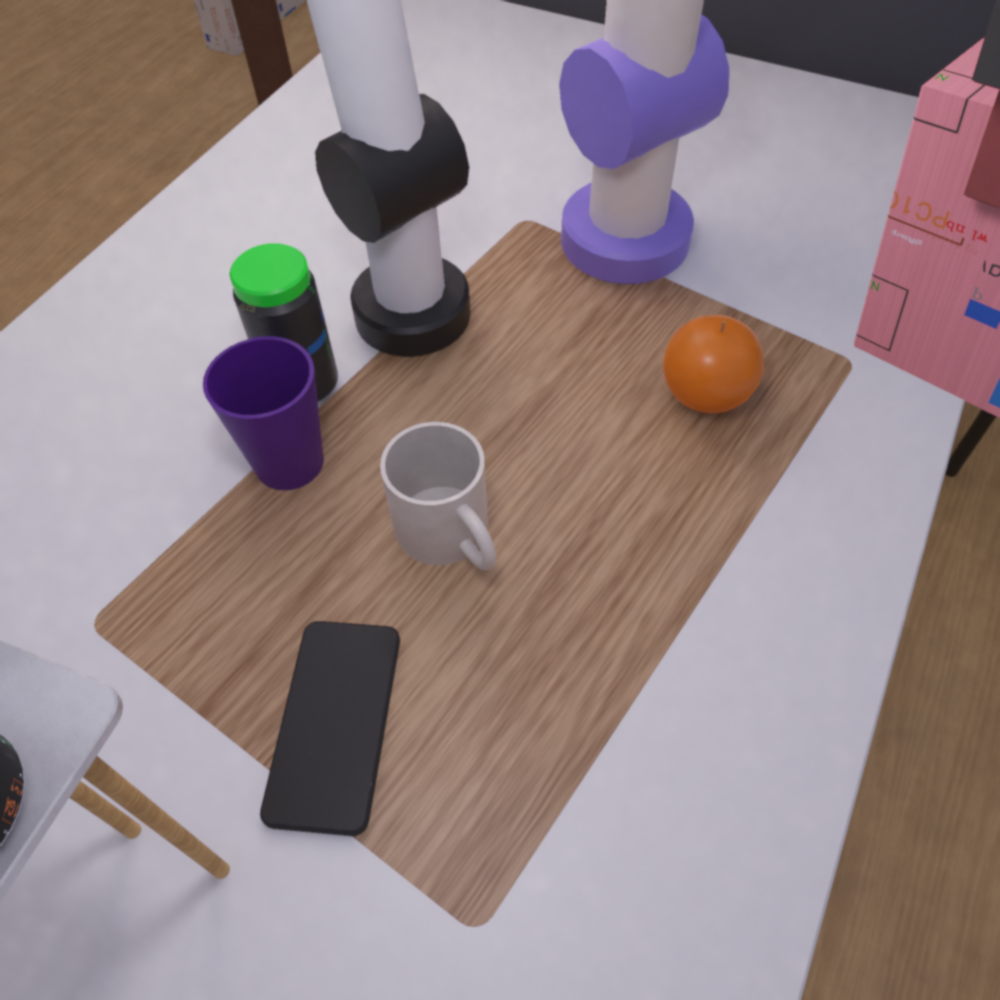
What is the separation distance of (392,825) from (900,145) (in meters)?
0.860

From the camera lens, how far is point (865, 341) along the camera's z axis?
1.271 feet

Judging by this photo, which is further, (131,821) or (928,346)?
(131,821)

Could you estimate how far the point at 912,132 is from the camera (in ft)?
1.027

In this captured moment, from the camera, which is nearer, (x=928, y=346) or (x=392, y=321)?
(x=928, y=346)

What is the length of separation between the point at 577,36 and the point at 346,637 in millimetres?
839

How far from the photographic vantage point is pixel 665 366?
0.710m

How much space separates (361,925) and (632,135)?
23.33 inches

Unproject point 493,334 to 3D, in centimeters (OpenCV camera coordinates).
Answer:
(-0.6, -14.9, 79.0)

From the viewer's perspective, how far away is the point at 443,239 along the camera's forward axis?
34.11 inches

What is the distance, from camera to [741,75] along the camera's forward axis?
3.355 feet

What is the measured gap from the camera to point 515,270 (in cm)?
83.8

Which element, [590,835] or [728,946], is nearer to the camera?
[728,946]

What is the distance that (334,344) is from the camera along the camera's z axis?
0.787m

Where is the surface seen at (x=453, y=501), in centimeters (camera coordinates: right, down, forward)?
(-3.1, 0.1, 59.1)

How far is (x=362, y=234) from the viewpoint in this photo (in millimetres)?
681

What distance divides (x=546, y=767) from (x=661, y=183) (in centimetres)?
50.5
